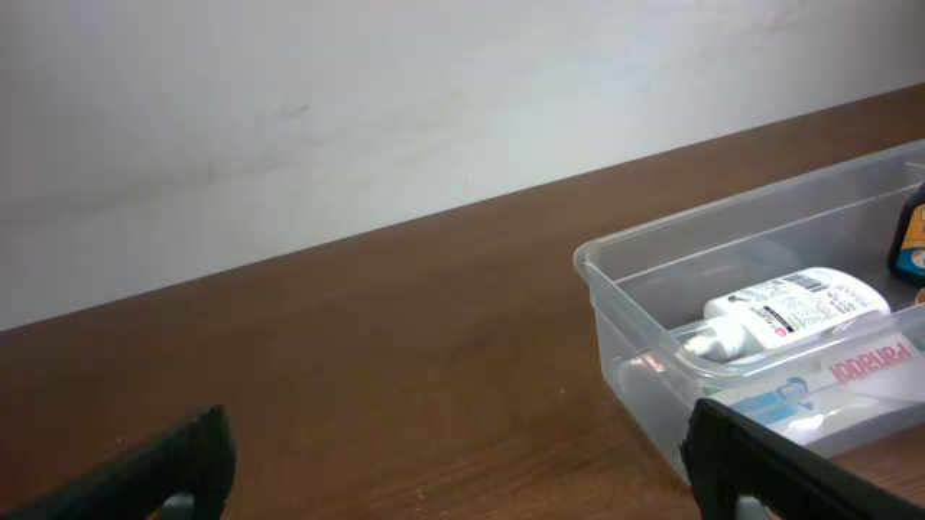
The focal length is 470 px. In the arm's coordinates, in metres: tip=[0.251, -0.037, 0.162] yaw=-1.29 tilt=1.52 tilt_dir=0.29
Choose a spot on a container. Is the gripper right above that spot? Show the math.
Container: at (814, 221)
Going straight down, the gripper lands: below the picture
Gap right in the picture ~ 0.246 m
Gap up in the picture ~ 0.250 m
Picture right, in the arm's axes = (cos(yaw), sin(yaw)) = (cos(-1.29), sin(-1.29)) = (0.277, -0.961)
Picture up, in the arm's axes = (-sin(yaw), cos(yaw)) = (0.961, 0.277)
Move = gap right * picture right + gap up * picture up = 0.246 * (0.277, -0.961) + 0.250 * (0.961, 0.277) = (0.308, -0.167) m
Goal = tip + move = (0.251, -0.037) + (0.308, -0.167) = (0.559, -0.204) m
Distance to move = sqrt(0.308**2 + (-0.167)**2) = 0.350 m
Lined up (within 0.02 m)? 0.350 >= 0.02, so no
